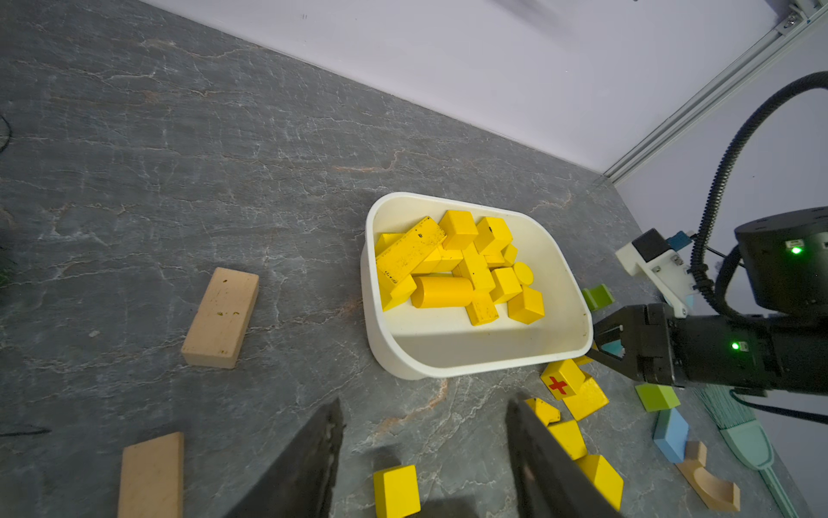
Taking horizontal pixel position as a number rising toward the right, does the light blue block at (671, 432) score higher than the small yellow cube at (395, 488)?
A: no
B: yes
B
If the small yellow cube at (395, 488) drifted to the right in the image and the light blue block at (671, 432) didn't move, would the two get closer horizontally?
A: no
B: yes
B
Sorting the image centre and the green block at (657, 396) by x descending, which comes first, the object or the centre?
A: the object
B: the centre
A
